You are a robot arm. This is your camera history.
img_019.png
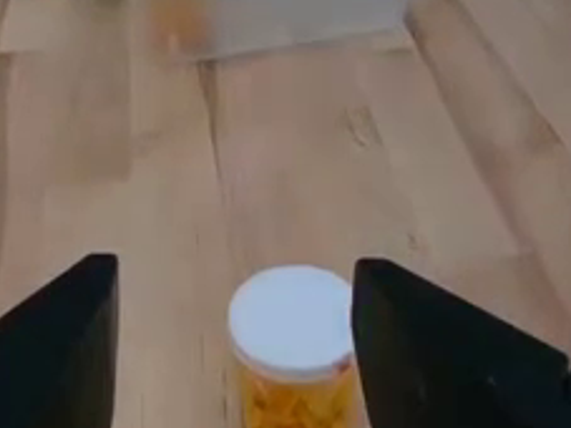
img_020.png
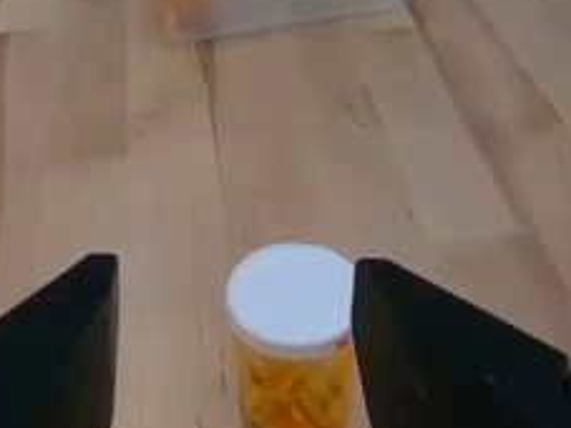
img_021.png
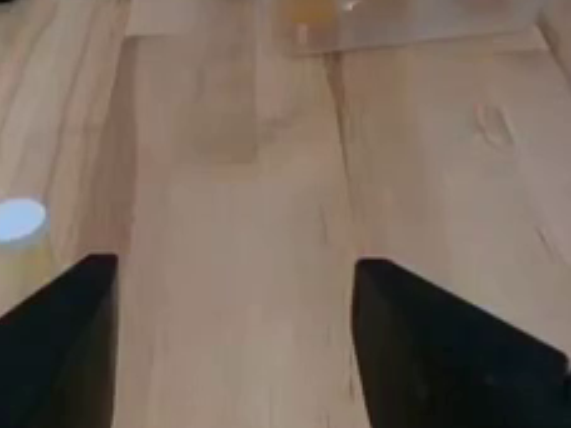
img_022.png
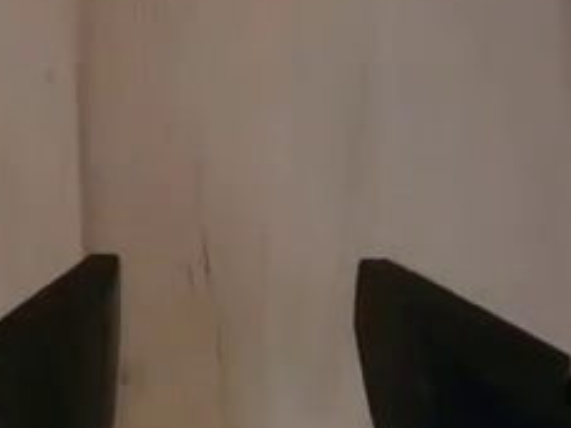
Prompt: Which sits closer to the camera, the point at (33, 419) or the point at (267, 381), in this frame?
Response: The point at (33, 419)

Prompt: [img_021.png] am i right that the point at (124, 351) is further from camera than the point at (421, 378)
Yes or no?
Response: Yes

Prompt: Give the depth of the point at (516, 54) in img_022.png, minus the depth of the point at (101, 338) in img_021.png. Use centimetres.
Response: 12.7 centimeters

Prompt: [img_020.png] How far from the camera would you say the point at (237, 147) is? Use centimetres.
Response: 43.7 centimeters

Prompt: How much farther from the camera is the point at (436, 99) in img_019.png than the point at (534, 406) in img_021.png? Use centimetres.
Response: 41.6 centimeters

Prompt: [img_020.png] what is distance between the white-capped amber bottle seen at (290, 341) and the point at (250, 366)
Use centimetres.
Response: 2.6 centimeters

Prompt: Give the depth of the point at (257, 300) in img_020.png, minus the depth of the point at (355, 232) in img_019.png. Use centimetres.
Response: -13.3 centimeters

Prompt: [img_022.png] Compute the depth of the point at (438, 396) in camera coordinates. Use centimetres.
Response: 8.4 centimeters

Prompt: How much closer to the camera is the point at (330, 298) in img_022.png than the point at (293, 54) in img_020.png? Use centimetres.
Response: 29.5 centimeters

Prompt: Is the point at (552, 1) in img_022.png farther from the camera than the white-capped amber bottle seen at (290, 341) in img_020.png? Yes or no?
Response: No

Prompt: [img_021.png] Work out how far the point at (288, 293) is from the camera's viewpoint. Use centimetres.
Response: 38.0 centimeters

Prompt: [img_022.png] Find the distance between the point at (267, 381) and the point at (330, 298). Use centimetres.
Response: 2.6 centimeters

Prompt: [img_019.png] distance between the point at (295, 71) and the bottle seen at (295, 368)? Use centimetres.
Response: 28.6 centimeters

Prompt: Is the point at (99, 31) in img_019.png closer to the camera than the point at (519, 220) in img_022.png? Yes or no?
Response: No

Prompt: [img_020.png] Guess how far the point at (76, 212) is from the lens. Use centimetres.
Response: 39.8 centimeters

